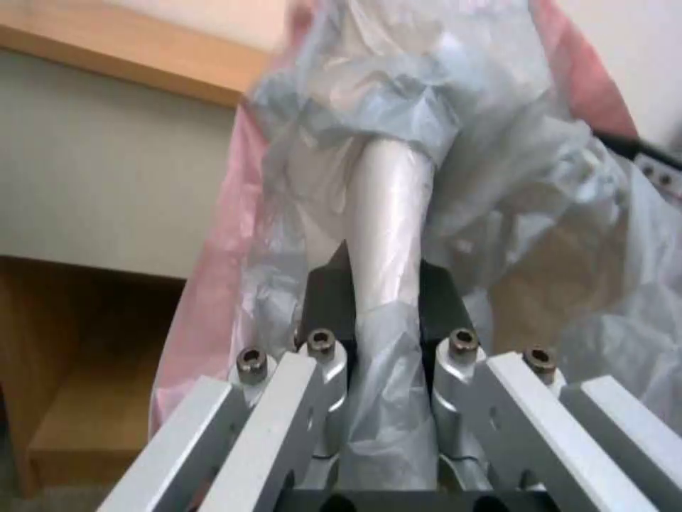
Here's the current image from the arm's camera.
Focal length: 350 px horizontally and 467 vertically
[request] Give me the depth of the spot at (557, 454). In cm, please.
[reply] That's 6.3 centimeters.
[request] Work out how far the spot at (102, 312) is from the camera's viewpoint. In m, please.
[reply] 0.604 meters or so.
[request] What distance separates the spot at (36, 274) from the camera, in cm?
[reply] It's roughly 40.6 centimeters from the lens.
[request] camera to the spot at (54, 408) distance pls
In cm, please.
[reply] It's about 47.6 centimeters away.
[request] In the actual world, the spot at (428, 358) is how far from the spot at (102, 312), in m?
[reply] That's roughly 0.671 meters.
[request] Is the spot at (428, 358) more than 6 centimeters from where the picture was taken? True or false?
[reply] True.
